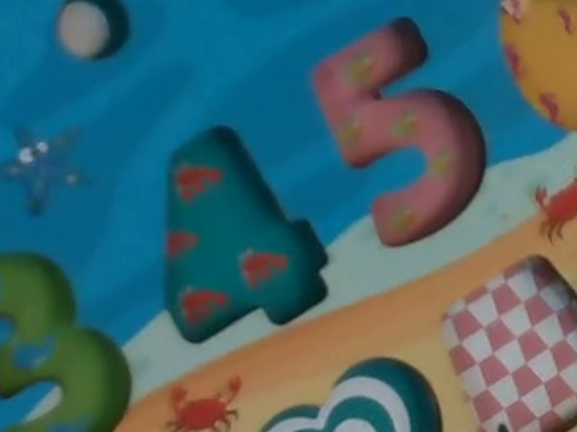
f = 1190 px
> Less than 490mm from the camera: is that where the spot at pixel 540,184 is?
yep
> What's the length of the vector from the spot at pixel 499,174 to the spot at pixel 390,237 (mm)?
24mm
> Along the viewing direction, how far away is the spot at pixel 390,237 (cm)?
22.4cm
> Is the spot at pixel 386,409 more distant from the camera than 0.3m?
nope
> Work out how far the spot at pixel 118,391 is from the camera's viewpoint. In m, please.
0.224m
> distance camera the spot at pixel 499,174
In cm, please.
22.3cm
